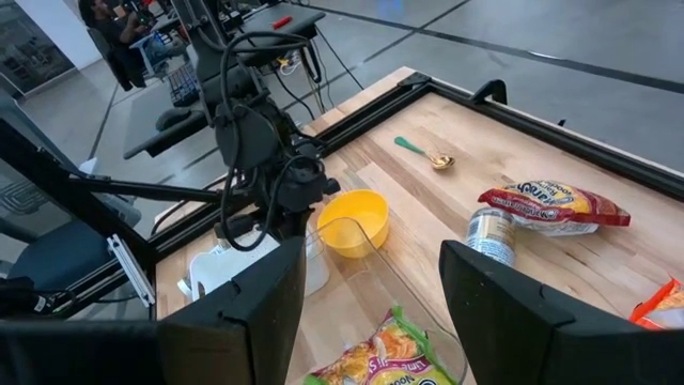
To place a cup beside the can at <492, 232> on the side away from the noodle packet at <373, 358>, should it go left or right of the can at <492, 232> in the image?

Right

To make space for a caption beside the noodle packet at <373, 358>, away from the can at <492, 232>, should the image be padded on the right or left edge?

Left

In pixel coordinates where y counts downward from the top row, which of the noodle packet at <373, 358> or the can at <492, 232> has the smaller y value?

The can

